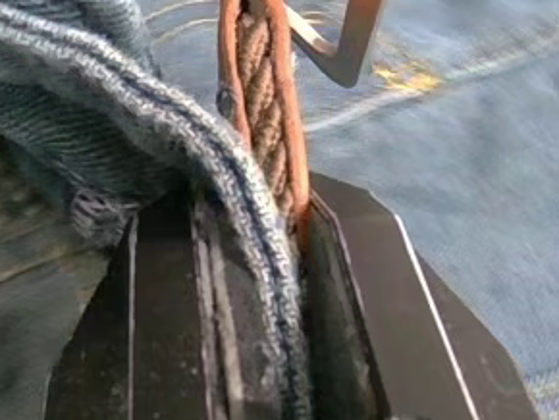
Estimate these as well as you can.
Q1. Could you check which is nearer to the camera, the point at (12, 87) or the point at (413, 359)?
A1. The point at (413, 359).

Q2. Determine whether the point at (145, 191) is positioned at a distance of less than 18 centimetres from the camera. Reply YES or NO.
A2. YES.

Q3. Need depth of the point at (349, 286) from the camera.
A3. 6.8 centimetres.

